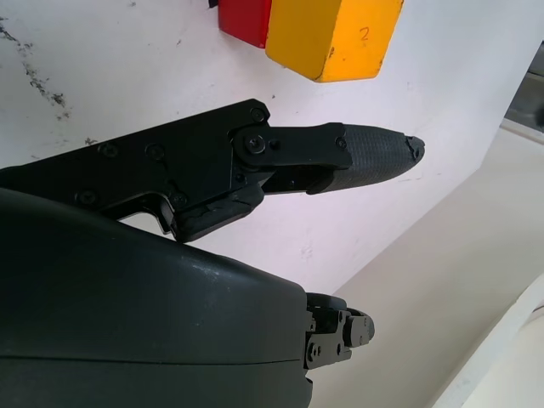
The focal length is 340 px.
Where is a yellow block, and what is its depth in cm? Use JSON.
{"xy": [333, 36], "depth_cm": 16.4}
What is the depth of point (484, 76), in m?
0.576
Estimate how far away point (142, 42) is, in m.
0.194
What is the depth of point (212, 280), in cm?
7.2
